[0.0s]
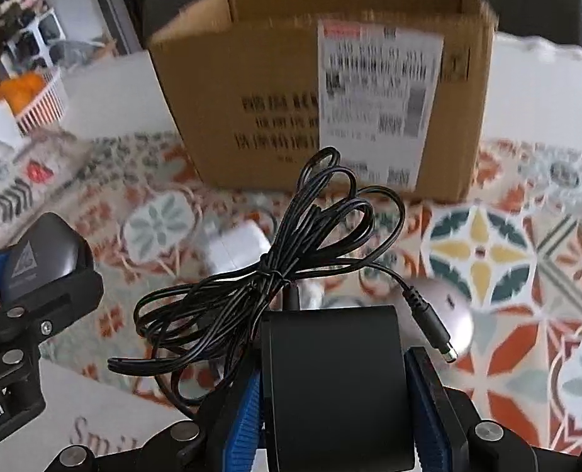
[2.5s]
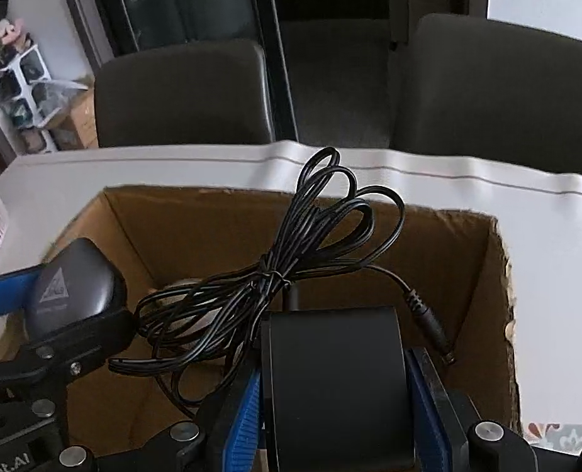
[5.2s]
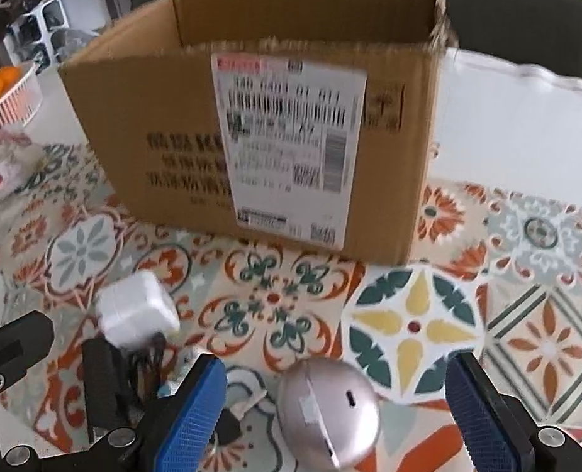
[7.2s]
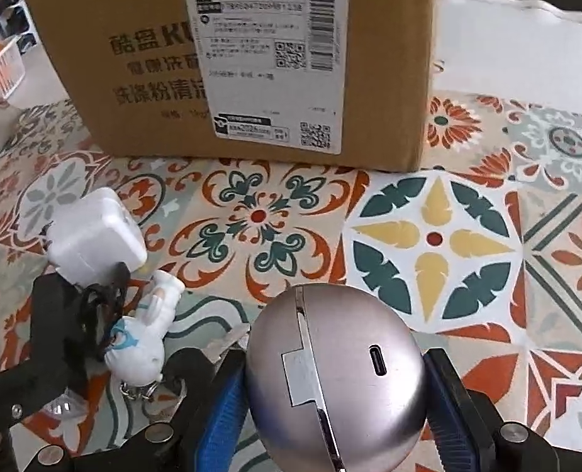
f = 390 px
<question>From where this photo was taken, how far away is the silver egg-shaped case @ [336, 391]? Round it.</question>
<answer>Estimated at 0.09 m.</answer>
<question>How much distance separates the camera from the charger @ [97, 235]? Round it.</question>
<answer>It's 0.17 m away.</answer>
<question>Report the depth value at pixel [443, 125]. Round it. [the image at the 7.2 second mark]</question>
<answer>Pixel [443, 125] sits about 0.23 m away.</answer>
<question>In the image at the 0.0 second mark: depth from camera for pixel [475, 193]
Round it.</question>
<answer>Its depth is about 0.30 m.</answer>
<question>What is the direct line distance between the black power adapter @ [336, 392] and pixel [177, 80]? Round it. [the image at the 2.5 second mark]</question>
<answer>I'd say 0.56 m.</answer>
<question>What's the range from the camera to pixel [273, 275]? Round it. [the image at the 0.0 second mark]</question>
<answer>I'd say 0.13 m.</answer>
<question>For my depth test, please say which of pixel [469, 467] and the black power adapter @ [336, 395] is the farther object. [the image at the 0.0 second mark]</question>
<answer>The black power adapter @ [336, 395] lies farther out.</answer>
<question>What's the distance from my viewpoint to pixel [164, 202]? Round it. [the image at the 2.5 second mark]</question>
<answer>Around 0.21 m.</answer>
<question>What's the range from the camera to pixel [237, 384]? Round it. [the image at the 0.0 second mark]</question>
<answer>I'd estimate 0.09 m.</answer>
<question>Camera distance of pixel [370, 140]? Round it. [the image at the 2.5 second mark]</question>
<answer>Its depth is about 1.66 m.</answer>
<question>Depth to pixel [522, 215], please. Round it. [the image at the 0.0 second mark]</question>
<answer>Estimated at 0.27 m.</answer>
